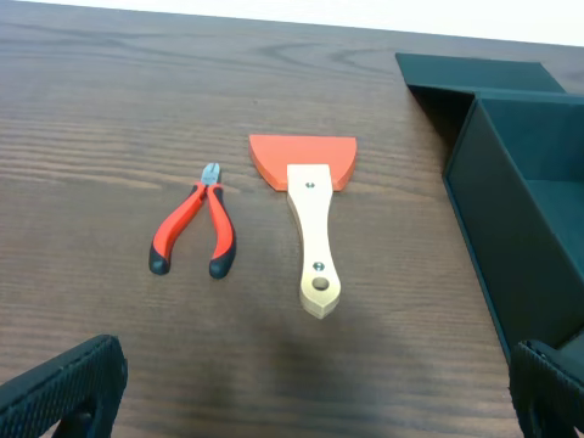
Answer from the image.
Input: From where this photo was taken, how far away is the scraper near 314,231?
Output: 268 millimetres
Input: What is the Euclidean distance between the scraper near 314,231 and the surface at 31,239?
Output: 193 millimetres
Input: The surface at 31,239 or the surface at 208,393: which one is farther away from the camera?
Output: the surface at 31,239
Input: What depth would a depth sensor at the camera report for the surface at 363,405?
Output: 209 millimetres
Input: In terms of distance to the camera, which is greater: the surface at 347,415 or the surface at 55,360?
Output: the surface at 347,415
